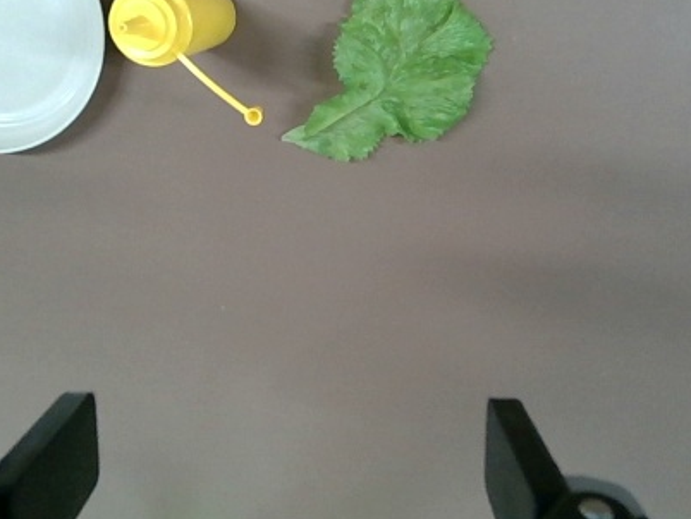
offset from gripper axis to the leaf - right by 6.7 centimetres, up by 11.2 centimetres
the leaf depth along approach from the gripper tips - 34.8 centimetres
